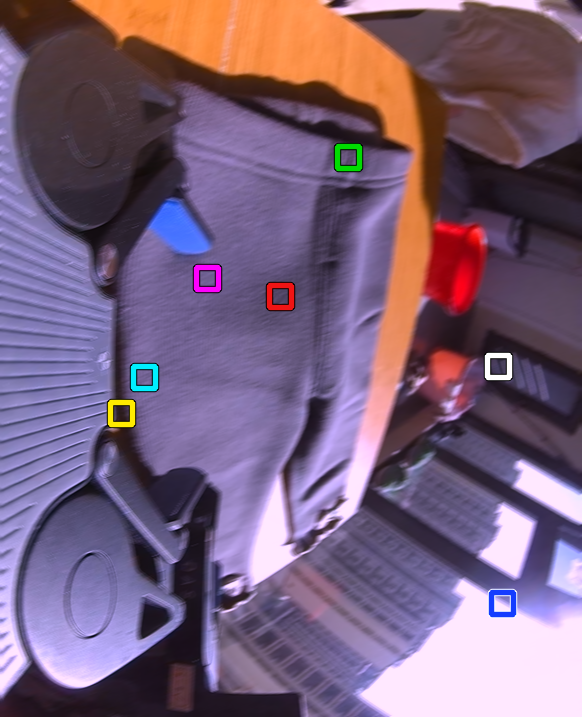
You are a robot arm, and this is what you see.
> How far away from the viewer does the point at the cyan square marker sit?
15.6 centimeters
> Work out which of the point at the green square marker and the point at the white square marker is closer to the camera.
The point at the green square marker
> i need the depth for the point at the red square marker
19.0 centimeters
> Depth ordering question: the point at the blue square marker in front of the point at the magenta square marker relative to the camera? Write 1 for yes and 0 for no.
0
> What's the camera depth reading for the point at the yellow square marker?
15.9 centimeters
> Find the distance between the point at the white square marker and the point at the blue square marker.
174.4 centimeters
